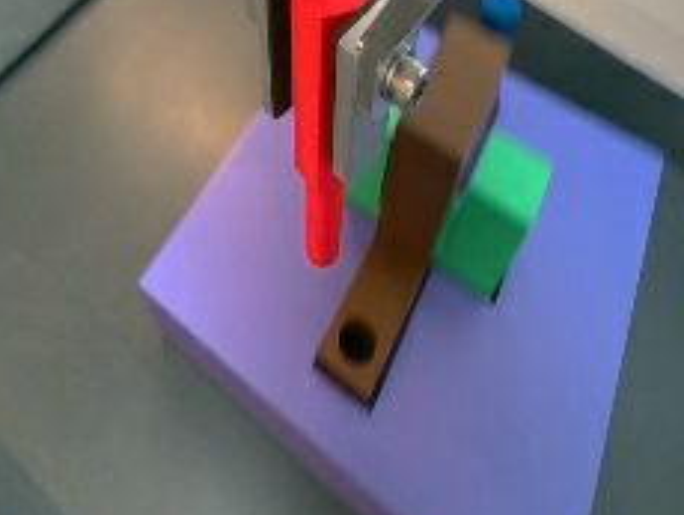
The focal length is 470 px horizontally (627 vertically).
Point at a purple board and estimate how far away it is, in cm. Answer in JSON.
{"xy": [480, 453], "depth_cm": 21.4}
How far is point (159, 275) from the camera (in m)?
0.25
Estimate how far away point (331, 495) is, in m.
0.26
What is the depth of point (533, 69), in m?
0.38
